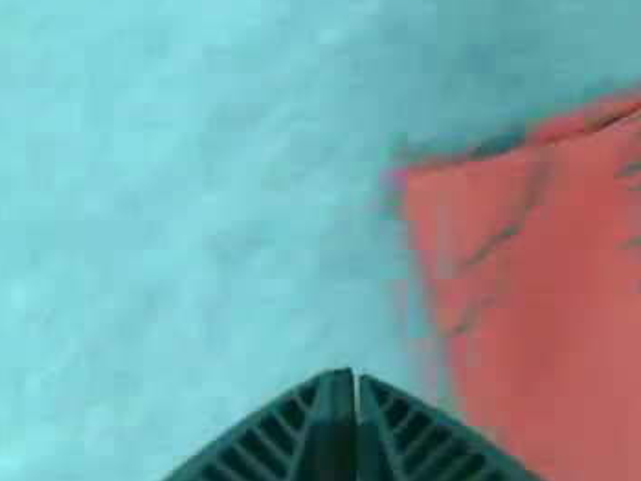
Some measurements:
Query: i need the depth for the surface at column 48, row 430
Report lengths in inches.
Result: Roughly 10.9 in.
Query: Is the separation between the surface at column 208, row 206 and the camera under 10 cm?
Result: No.
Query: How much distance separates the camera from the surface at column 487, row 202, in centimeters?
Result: Its depth is about 25.6 cm.
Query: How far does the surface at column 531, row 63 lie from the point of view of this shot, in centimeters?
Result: The surface at column 531, row 63 sits about 26.5 cm away.
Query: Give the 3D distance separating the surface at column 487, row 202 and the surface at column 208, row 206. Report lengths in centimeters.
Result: Around 9.0 cm.
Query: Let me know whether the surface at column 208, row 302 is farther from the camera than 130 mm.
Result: Yes.
